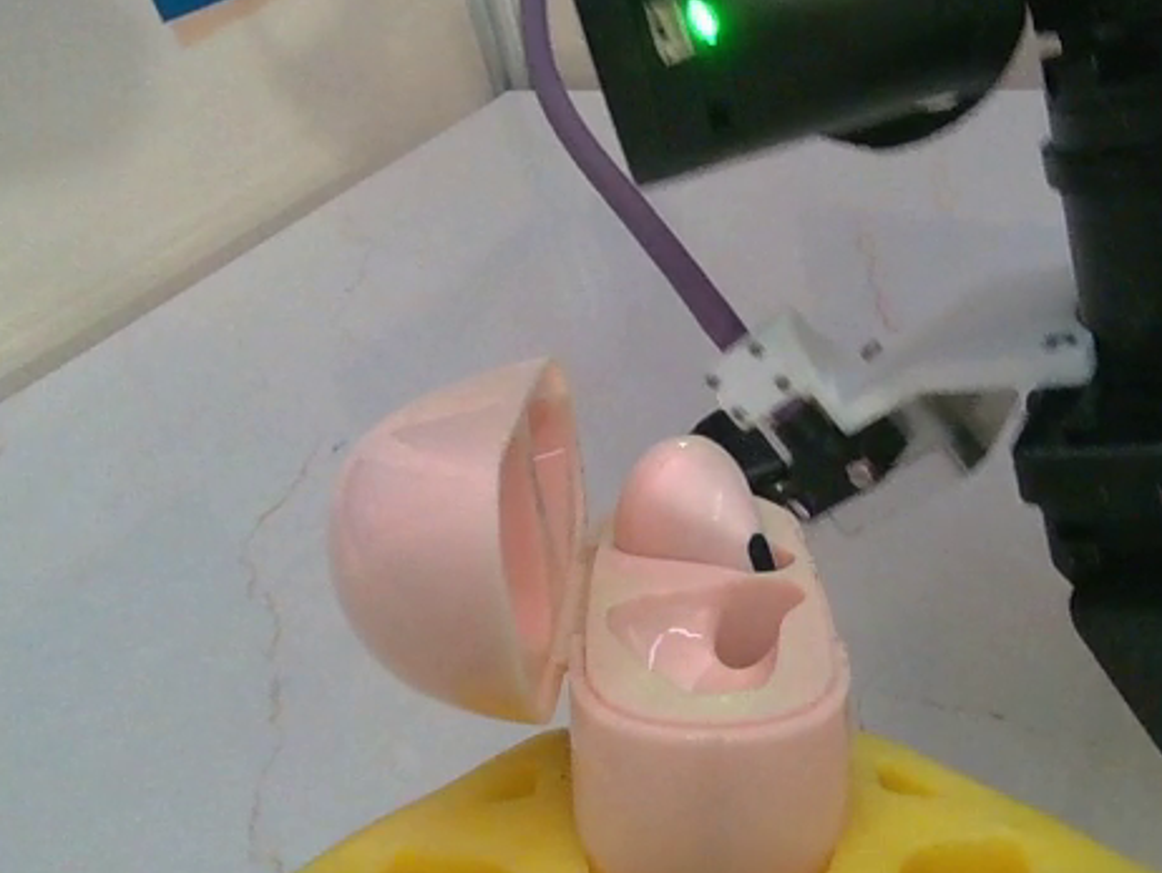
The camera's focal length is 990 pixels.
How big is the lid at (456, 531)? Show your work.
True span ≈ 2.5 cm
Edges: (440, 697), (471, 382)
Span in the image = √((471 − 440)² + (697 − 382)²) = 317 px
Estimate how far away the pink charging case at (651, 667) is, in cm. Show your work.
True span ≈ 4.6 cm
Edges: (426, 399), (824, 872)
Span in the image = √((824 − 426)² + (872 − 399)²) = 618 px
Depth = focal length × true span / span in the image = 990 × 4.6 / 618 = 7.4 cm
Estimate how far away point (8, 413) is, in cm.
48.8
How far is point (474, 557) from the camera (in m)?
0.066
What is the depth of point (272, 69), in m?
0.646
